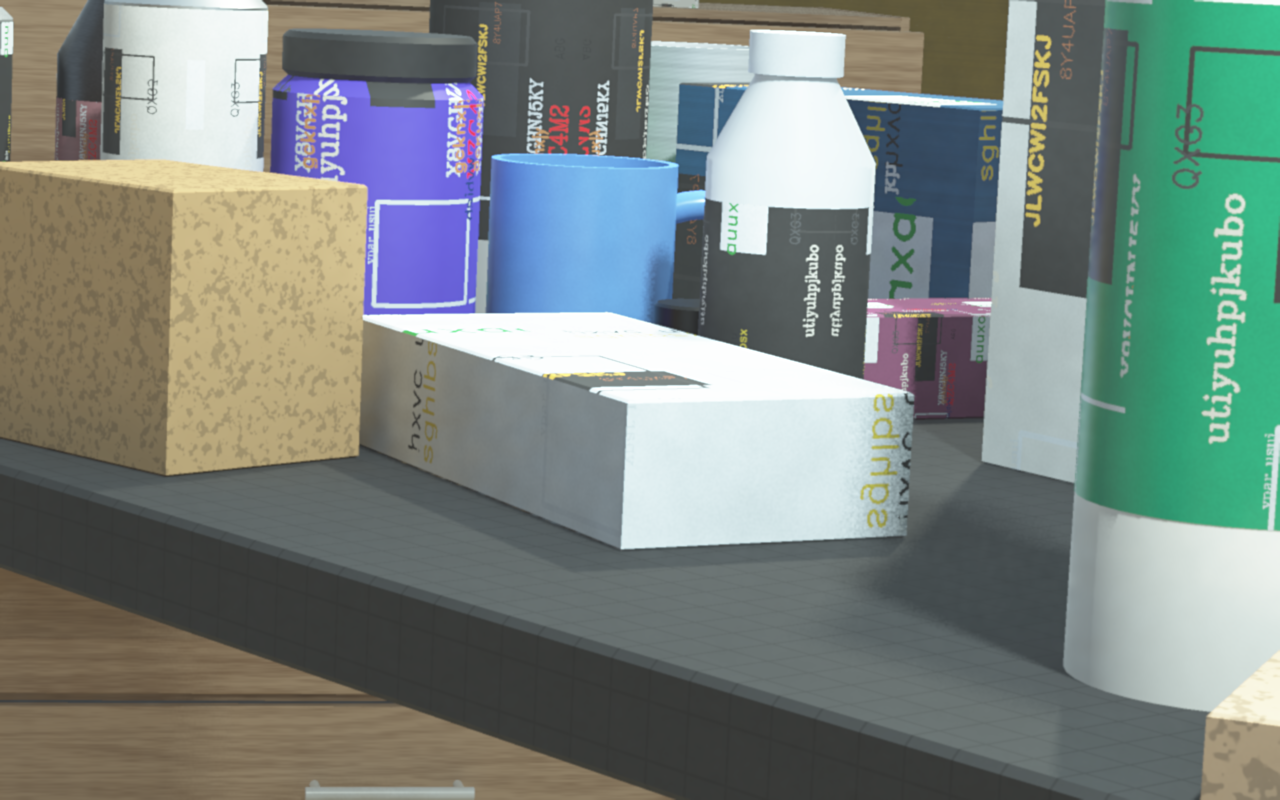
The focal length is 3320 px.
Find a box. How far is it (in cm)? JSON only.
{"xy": [180, 314], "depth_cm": 94.0}
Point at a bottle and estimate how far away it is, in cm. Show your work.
Location: (790, 211)
Edges: (705, 198), (872, 208)
Apparent span = √((872 − 705)² + (208 − 198)²) = 167 px
Physical span ≈ 5.2 cm
Depth = focal length × physical span ÷ apparent span = 3320 × 5.2 ÷ 167 = 103.4 cm
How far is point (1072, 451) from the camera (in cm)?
100.6
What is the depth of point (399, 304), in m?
1.092
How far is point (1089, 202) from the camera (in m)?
0.995
